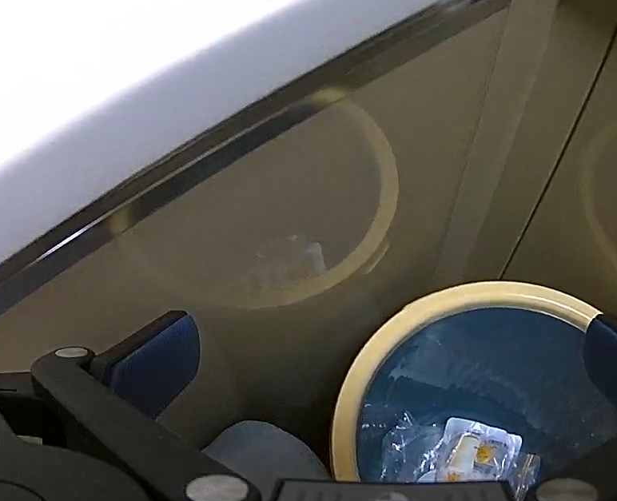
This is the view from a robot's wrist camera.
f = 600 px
Is the point at [37, 209] more remote from the camera than the point at [140, 228]? (yes/no)
=> no
Please tell me the depth of the point at [48, 399] as seen from the camera. (in inches)
=> 4 inches
Say how far the point at [595, 202] is from the point at [286, 59]. (in inches)
=> 13 inches
I need to know which is nearer the camera, the point at [595, 202] or the point at [110, 164].
=> the point at [110, 164]
What's the camera's distance to the point at [401, 56], in inches?
=> 11 inches
